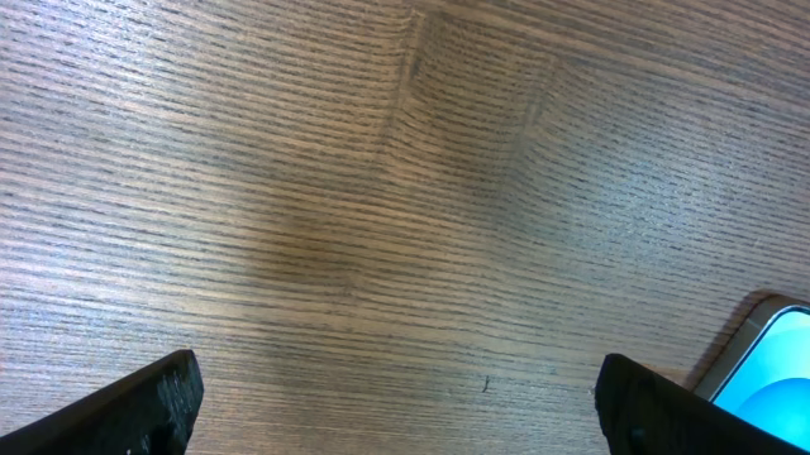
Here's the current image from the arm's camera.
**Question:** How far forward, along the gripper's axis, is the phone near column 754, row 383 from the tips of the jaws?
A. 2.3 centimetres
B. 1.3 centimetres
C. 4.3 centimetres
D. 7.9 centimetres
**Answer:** C

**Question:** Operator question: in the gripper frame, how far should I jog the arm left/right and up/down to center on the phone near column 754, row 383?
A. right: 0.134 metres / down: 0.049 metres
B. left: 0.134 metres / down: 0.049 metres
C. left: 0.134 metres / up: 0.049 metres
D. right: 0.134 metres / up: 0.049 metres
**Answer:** A

